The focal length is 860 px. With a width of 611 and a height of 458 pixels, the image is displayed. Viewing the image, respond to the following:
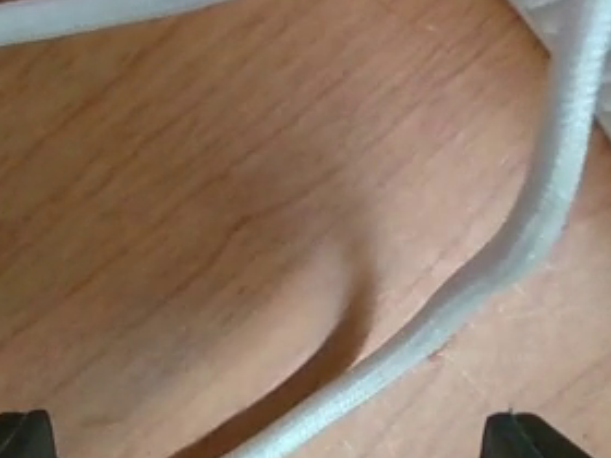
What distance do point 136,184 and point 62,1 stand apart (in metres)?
0.03

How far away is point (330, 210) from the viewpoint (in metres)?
0.13

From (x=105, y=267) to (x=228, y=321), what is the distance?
0.068 feet

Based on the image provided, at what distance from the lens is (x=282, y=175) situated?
130 millimetres

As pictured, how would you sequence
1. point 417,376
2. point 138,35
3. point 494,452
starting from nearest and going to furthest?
1. point 494,452
2. point 138,35
3. point 417,376

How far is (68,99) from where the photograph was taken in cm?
12.1

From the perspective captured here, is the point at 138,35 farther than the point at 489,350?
No

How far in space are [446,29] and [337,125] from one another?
0.074ft

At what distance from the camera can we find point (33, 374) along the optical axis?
0.13 m

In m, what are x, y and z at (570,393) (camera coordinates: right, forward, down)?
(0.045, 0.149, 0.028)

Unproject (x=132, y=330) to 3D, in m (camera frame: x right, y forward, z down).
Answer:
(-0.026, 0.130, 0.015)

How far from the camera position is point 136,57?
0.399ft

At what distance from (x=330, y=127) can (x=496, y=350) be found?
0.05 m

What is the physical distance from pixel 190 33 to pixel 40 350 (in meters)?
0.05

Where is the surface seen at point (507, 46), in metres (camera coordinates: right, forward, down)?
(0.032, 0.134, -0.029)

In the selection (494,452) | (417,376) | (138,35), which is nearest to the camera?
(494,452)

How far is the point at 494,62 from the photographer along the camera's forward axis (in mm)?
134

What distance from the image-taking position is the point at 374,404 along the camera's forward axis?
0.14 meters

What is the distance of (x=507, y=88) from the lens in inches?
5.34

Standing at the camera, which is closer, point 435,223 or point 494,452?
point 494,452

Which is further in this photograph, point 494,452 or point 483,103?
point 483,103

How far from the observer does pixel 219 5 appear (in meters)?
0.12
